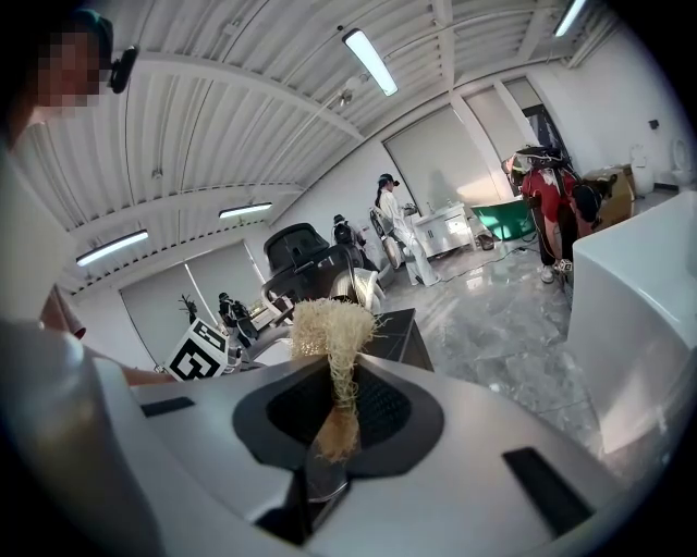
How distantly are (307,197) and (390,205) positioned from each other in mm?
2694

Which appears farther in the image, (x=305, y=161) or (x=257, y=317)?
(x=257, y=317)

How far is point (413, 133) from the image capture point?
241.4 centimetres

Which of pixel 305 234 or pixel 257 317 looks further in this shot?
pixel 257 317

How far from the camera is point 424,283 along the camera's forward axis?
216.0 cm

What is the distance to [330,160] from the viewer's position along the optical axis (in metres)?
3.186

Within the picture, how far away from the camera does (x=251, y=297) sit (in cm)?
413.5

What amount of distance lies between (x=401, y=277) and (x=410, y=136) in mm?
2726

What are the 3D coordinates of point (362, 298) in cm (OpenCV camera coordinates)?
(9.9, 15.1, 105.3)

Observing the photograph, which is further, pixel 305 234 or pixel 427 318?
pixel 427 318

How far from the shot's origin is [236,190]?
8.299 ft

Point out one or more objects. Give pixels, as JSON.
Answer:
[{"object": "straw-coloured fibre scrubber", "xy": [332, 332]}]

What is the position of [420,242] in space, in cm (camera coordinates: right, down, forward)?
(127.0, -57.1, 265.6)

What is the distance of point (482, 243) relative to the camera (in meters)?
2.072

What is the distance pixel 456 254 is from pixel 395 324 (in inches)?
111.52

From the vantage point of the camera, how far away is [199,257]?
3.341m

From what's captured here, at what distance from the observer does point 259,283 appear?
14.313ft

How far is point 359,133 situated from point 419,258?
8.760 feet
